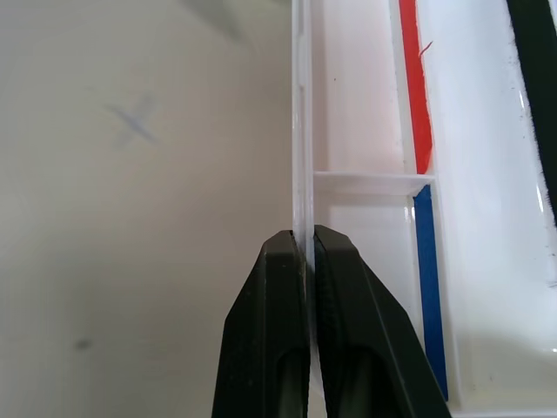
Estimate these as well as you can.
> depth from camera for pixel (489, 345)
approximately 105 millimetres
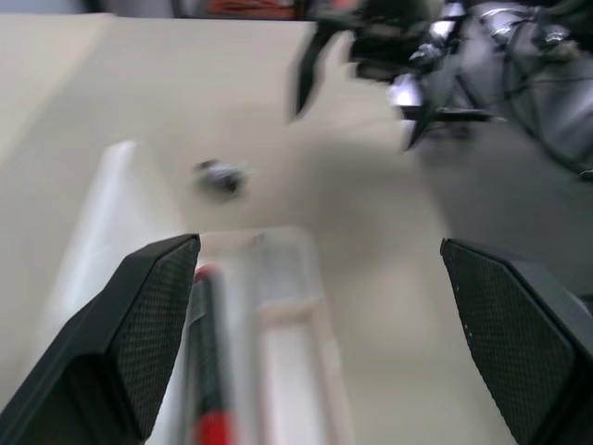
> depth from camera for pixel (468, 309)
approximately 89 millimetres
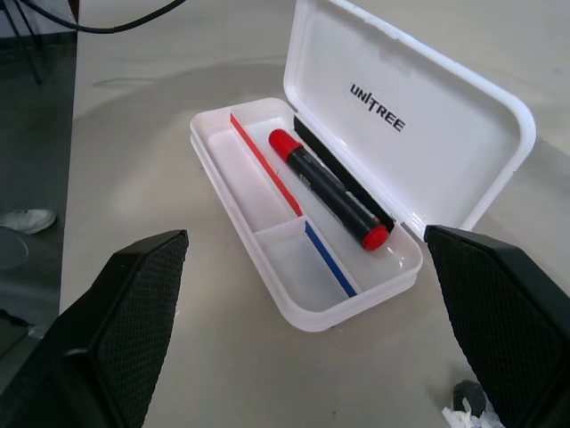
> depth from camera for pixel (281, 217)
approximately 259 millimetres
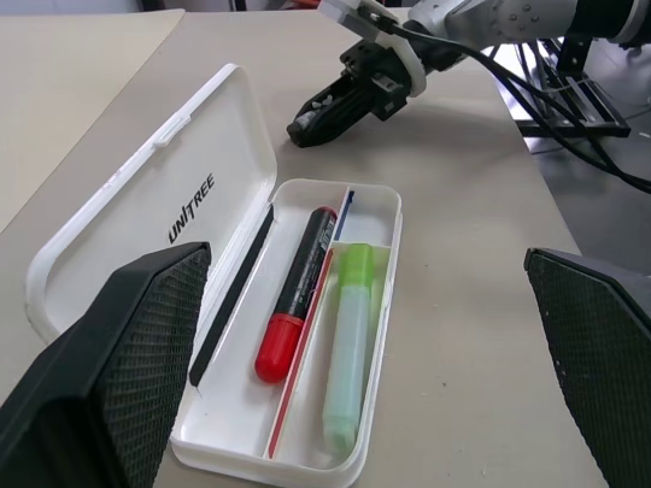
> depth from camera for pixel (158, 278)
approximately 77 millimetres
